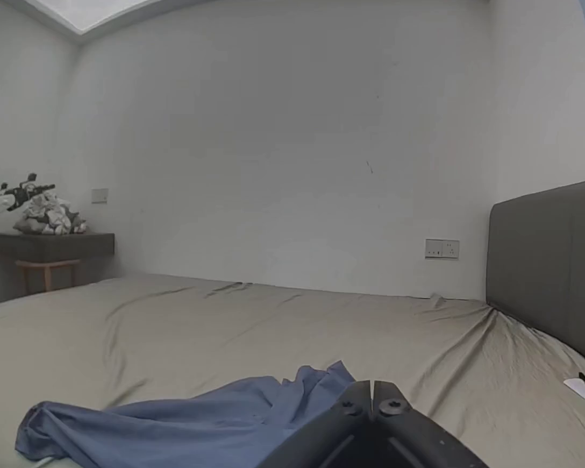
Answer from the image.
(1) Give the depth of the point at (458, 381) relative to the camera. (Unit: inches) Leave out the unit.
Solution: 20.8
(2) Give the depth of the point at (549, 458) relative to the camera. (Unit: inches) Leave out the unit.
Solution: 9.4
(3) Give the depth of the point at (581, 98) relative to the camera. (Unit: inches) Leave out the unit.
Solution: 23.6
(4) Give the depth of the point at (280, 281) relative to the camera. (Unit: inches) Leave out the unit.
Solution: 62.5
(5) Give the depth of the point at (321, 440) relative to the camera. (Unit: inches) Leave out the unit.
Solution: 2.8
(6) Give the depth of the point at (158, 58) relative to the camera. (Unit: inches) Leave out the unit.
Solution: 71.6
